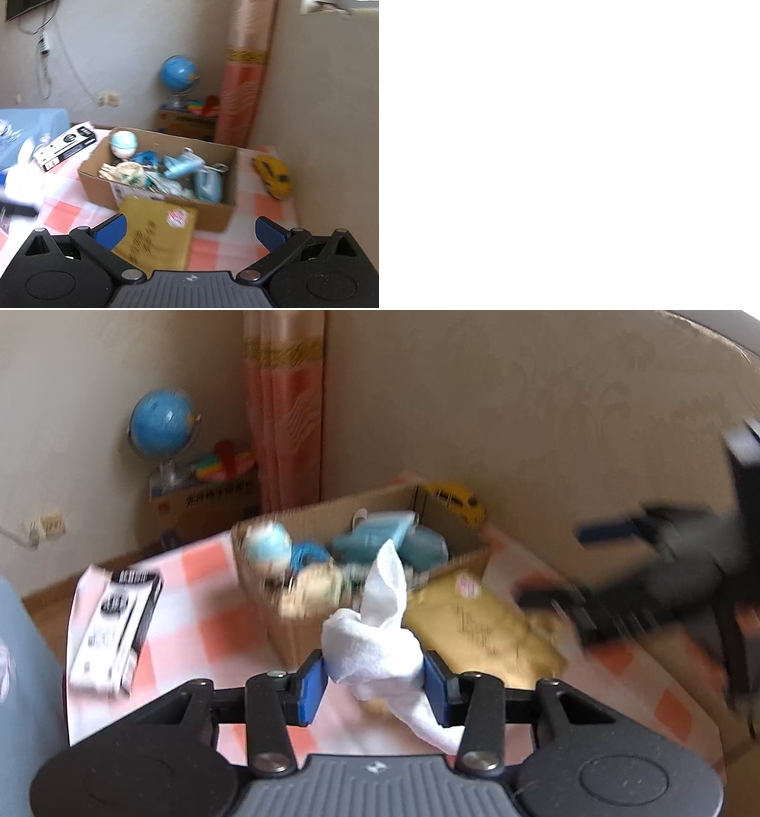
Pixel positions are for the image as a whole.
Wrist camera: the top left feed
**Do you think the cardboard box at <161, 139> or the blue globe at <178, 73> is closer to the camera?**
The cardboard box, I think.

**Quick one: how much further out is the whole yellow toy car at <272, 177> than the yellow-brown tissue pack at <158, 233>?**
14.3cm behind.

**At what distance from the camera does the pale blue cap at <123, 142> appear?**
33.0cm.

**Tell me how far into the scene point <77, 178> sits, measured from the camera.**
It's 34.4cm away.

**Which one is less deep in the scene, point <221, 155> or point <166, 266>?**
Closer: point <166, 266>

